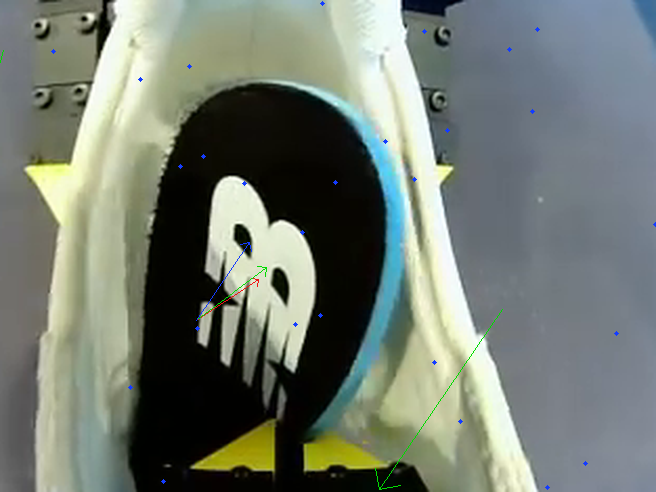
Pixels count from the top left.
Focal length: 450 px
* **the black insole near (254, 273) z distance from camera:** 9.4cm
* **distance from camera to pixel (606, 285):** 19.7cm
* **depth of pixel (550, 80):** 21.1cm
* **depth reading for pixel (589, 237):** 19.9cm
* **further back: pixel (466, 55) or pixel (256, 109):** pixel (466, 55)
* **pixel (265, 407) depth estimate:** 10.1cm
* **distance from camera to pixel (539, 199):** 19.4cm
